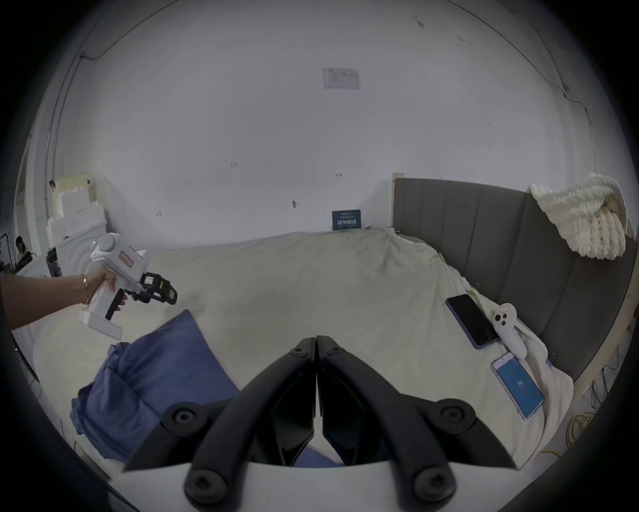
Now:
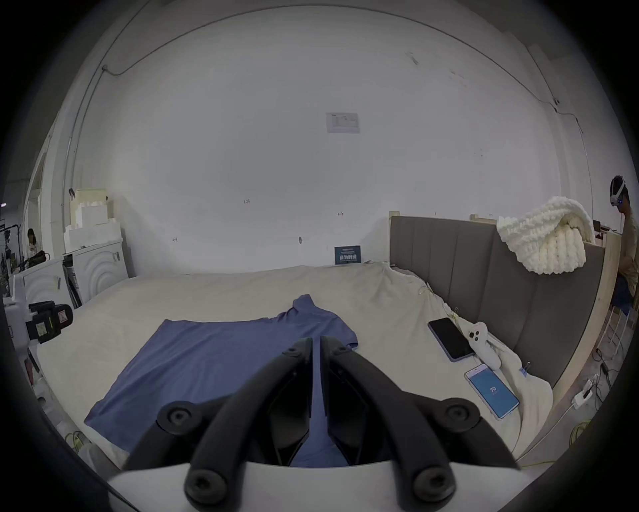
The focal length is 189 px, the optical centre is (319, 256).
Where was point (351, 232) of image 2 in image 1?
[350, 195]
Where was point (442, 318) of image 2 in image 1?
[461, 294]
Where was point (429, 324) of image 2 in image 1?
[447, 302]
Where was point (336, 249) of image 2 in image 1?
[334, 213]
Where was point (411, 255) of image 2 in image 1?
[419, 221]
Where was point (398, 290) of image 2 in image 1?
[407, 260]
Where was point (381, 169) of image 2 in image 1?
[384, 128]
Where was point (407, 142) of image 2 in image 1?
[411, 102]
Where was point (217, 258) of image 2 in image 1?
[204, 229]
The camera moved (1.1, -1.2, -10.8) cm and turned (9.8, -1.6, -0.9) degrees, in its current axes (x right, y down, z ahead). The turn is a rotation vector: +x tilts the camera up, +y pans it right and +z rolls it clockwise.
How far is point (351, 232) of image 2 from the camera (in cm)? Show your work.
Match in image 1: (350, 195)
Lens distortion: small
Without the rotation = (350, 195) rotated by (-9.8, 1.6, 0.9) degrees = (355, 229)
Parallax in x = 355 - 351 = 4 px, too small to triangulate
Estimated depth ~ 123.1 cm
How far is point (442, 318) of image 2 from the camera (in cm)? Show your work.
Match in image 1: (461, 294)
Lens distortion: too large to triangulate
Estimated depth ~ 48.9 cm
